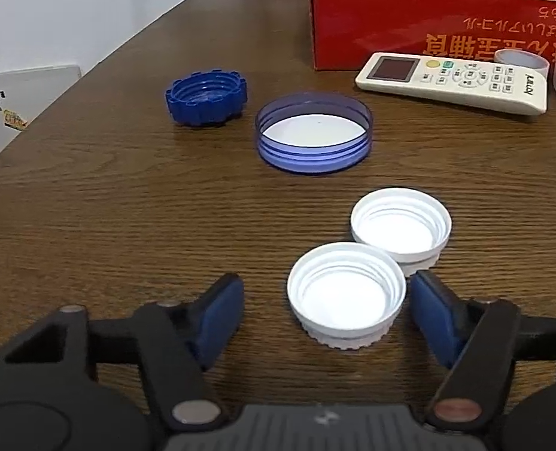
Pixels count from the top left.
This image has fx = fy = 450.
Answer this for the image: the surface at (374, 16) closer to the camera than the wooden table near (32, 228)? Nope
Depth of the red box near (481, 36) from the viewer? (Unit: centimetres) The camera is 29.6 centimetres from the red box near (481, 36).
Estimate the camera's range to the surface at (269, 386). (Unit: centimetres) Close to 14.4 centimetres.
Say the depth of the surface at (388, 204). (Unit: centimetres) 18.4 centimetres, roughly.
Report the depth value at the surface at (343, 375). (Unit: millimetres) Depth: 144 millimetres.
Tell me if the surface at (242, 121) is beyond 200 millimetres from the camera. Yep
